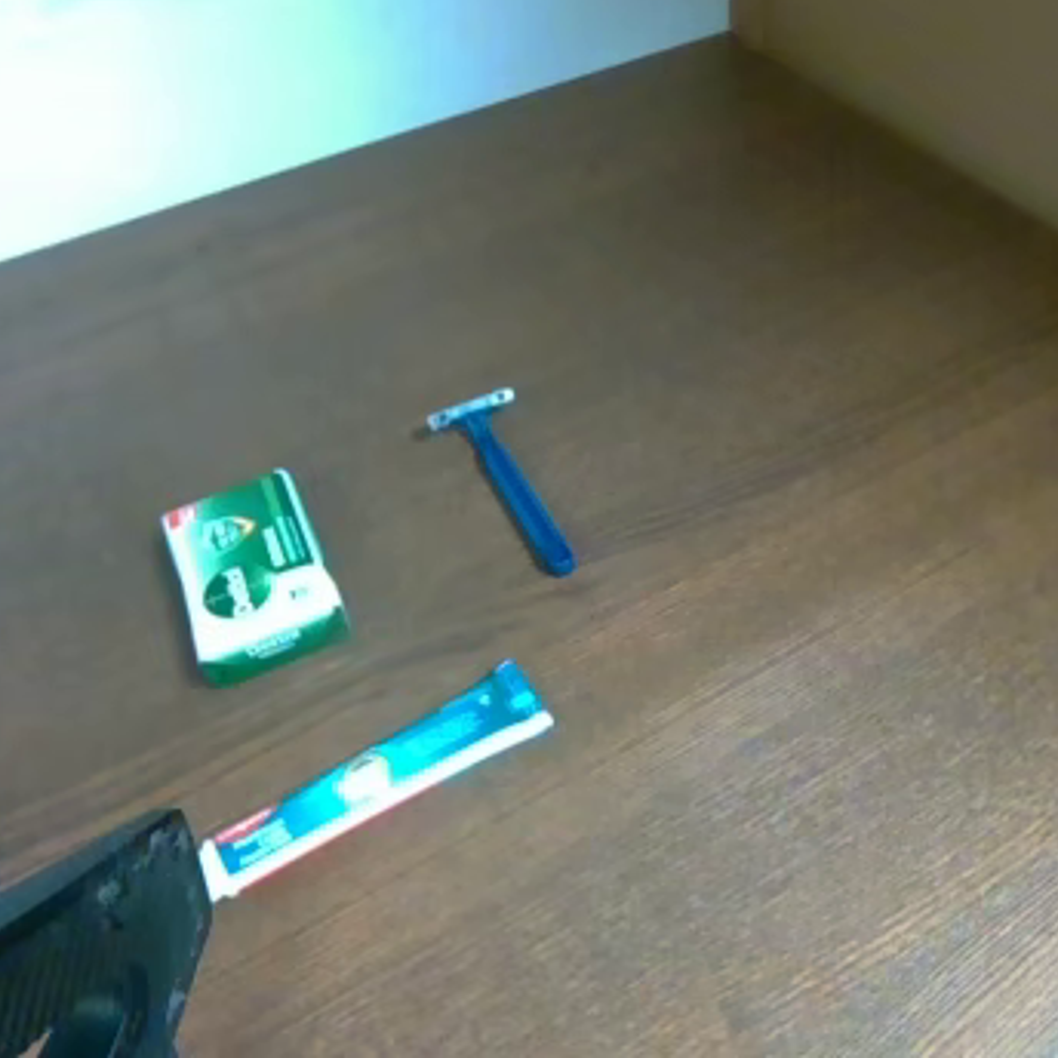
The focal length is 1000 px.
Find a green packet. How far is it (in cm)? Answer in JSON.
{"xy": [262, 598], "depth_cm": 40.2}
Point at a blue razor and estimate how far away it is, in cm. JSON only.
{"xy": [465, 413], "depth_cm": 50.0}
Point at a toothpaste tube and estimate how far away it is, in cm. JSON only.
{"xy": [493, 718], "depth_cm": 38.4}
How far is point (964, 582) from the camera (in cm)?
43.5
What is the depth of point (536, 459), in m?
0.489
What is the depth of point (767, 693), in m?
0.400
